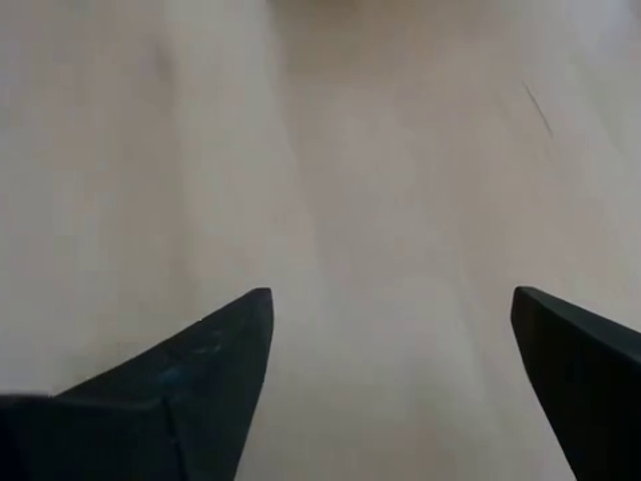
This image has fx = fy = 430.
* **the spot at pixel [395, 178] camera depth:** 0.181 m
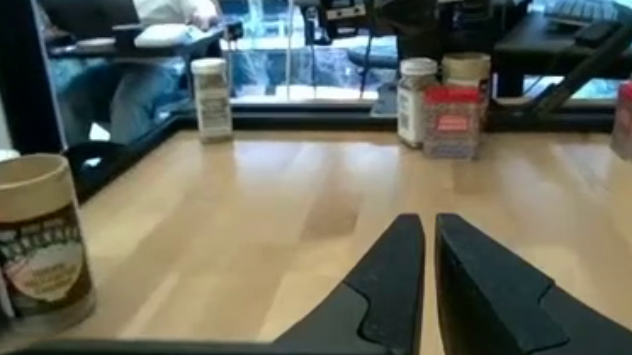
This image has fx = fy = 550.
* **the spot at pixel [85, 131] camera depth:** 2.583 m
